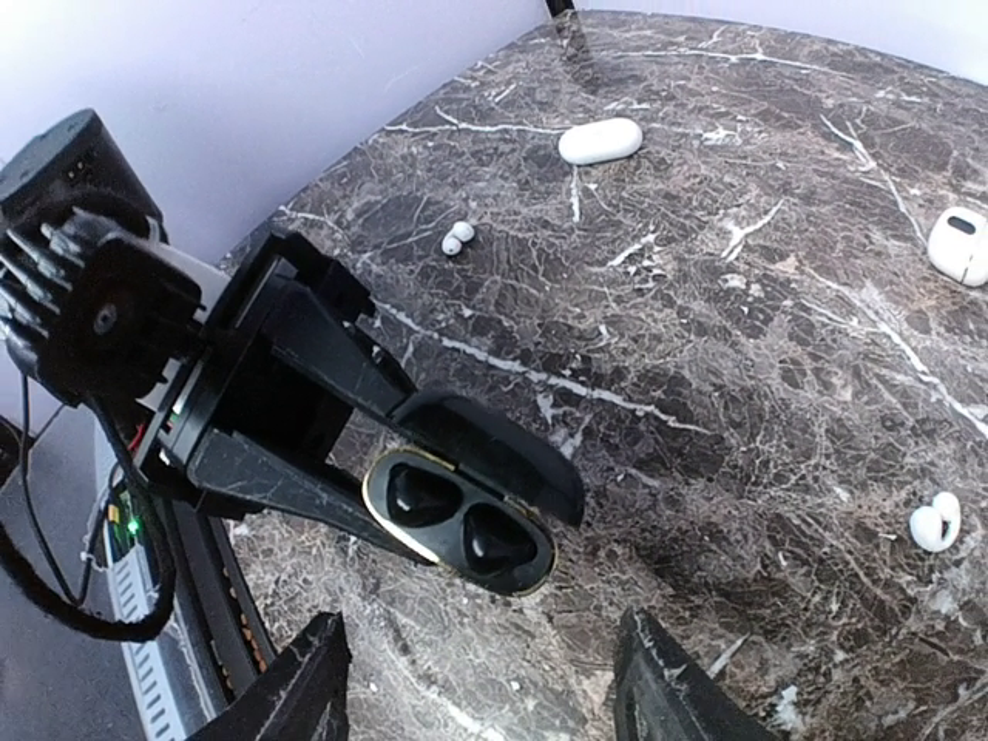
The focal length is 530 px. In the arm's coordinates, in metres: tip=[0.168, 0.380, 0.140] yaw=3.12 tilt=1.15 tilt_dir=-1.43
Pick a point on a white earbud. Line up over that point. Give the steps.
White earbud: pixel (928, 521)
Where the gripper would land: (595, 683)
Gap right in the image ≈ 0.152 m
Gap up in the image ≈ 0.032 m
Image right, in the arm's axes = (cos(yaw), sin(yaw)) = (cos(3.12), sin(3.12)) = (-1.000, 0.022)
Image up, in the arm's axes = (-sin(yaw), cos(yaw)) = (-0.022, -1.000)
Move = gap right × image right + gap up × image up = 0.152 × (-1.000, 0.022) + 0.032 × (-0.022, -1.000) = (-0.153, -0.029) m
Goal = tip + move = (0.168, 0.380) + (-0.153, -0.029) = (0.015, 0.351) m
Distance to move = √((-0.153)² + (-0.029)²) = 0.156 m
Lined up already (within 0.02 m)? 0.156 ≥ 0.02, so no
